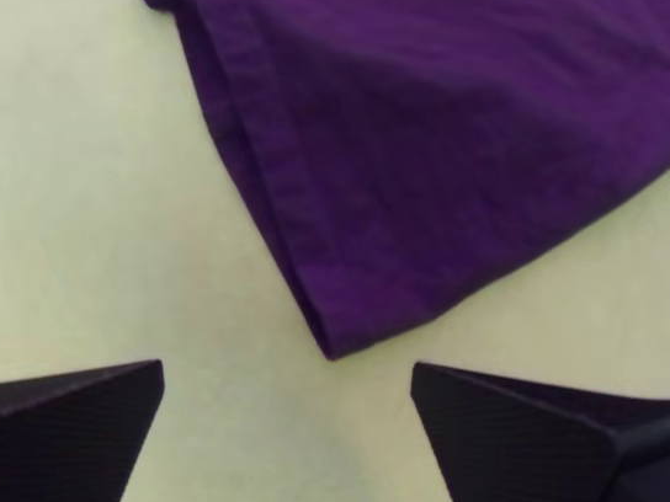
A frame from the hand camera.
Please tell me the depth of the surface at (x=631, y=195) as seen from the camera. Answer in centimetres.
20
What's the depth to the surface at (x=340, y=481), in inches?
7
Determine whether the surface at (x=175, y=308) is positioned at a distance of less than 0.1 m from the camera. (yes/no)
no
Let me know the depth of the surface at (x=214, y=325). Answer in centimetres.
18
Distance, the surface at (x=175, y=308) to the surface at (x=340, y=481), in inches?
4
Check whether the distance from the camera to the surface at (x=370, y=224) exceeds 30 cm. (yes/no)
no
